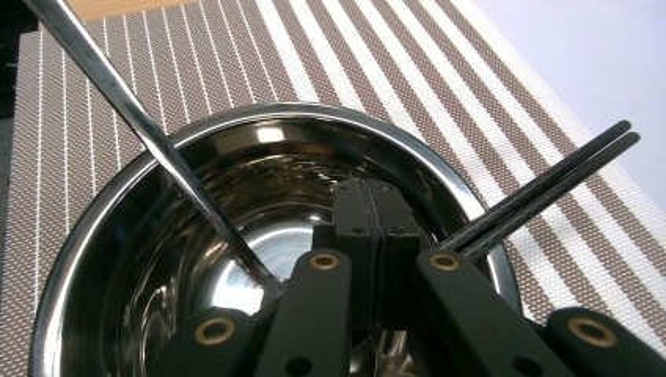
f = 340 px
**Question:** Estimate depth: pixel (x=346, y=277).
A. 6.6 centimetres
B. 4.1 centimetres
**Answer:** A. 6.6 centimetres

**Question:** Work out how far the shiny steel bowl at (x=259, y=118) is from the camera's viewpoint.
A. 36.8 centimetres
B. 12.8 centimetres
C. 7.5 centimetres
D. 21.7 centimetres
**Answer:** B. 12.8 centimetres

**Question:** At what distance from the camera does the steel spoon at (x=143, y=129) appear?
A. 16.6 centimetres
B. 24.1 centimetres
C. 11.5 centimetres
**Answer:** C. 11.5 centimetres

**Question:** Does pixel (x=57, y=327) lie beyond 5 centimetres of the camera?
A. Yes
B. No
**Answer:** A. Yes

